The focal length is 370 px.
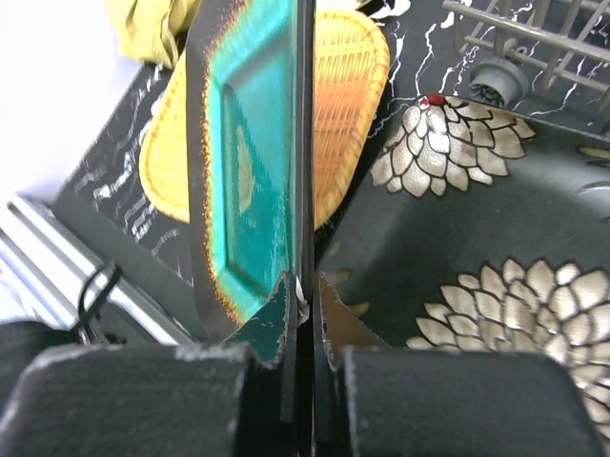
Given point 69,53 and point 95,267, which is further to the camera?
point 69,53

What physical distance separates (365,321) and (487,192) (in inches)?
4.39

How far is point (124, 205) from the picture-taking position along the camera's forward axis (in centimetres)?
35.9

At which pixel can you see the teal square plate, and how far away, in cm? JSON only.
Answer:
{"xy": [253, 171], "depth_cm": 19.1}

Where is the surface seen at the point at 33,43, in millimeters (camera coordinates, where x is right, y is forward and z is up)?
(-281, 378, 194)

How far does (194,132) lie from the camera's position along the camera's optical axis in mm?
271

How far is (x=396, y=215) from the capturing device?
0.815 feet

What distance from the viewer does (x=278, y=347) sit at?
0.255ft

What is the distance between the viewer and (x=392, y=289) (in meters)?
0.24

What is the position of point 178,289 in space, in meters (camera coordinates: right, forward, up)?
(-0.109, 0.312, -0.048)

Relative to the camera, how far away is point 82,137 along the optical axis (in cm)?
41.5

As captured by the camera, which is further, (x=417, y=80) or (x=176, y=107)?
(x=176, y=107)

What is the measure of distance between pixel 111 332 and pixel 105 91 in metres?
0.30

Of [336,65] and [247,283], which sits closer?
[247,283]

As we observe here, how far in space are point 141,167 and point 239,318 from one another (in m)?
0.18

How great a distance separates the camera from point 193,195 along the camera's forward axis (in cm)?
28.2

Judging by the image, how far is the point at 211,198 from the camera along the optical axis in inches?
10.23

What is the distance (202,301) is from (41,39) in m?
0.34
